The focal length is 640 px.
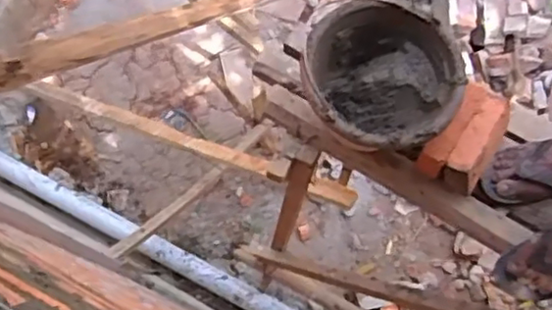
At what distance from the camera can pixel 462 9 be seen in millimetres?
2579

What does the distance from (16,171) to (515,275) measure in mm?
2015

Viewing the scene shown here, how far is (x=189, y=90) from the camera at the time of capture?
2.612m

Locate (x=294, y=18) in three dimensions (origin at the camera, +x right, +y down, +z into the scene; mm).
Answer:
(73, -547, 2686)

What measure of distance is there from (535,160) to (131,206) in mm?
1823

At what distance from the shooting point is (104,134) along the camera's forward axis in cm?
257.3

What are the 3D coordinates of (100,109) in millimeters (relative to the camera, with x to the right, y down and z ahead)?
(-633, -160, 2335)

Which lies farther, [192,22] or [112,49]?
[192,22]

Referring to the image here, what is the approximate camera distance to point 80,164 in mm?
2593

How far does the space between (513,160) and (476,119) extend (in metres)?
0.100

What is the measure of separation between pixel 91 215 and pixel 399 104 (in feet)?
5.571

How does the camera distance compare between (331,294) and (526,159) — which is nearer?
(526,159)

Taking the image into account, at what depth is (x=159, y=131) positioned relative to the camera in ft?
7.173

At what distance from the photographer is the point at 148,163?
2.582 metres

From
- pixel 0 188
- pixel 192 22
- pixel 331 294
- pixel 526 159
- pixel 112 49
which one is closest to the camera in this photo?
pixel 526 159

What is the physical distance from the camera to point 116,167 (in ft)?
8.496

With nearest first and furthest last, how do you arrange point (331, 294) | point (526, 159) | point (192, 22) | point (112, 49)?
point (526, 159) → point (112, 49) → point (192, 22) → point (331, 294)

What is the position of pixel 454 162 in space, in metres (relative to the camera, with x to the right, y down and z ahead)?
(0.286, 0.014, 1.046)

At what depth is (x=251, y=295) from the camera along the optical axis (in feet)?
7.785

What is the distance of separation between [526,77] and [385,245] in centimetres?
84.2

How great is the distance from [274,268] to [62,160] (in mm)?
1207

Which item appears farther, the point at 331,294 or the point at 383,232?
the point at 383,232

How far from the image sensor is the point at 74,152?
8.559 feet
